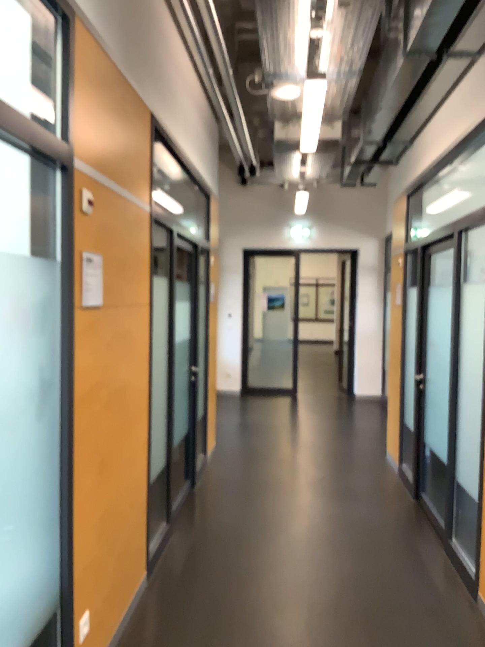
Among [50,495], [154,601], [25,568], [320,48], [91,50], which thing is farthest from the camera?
[320,48]

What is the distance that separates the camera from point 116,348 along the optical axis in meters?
2.48

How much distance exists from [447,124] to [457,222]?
2.21ft

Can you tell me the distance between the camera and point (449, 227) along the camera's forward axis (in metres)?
3.70

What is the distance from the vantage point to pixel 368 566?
129 inches

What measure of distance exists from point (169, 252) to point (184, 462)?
1.70 meters

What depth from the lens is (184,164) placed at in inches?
155

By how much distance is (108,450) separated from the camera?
2398 millimetres

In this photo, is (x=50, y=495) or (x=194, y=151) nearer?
(x=50, y=495)

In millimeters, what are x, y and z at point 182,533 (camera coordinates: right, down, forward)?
(-402, 1461, 3678)

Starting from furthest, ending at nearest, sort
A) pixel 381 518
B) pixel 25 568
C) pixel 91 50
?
pixel 381 518
pixel 91 50
pixel 25 568

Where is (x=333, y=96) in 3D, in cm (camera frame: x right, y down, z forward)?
(71, -169, 419)

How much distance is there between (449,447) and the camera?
3.48m

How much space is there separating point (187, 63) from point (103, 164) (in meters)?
1.84

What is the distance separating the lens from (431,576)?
315 centimetres

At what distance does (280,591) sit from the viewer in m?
2.99

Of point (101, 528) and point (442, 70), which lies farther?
point (442, 70)

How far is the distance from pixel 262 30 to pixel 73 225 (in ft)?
7.23

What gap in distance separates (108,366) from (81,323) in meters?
0.38

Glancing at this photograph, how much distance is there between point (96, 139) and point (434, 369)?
268cm

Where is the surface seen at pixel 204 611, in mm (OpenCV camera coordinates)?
(-189, 1512, 2797)

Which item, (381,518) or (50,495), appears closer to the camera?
(50,495)

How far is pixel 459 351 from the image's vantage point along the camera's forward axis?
3.31 meters
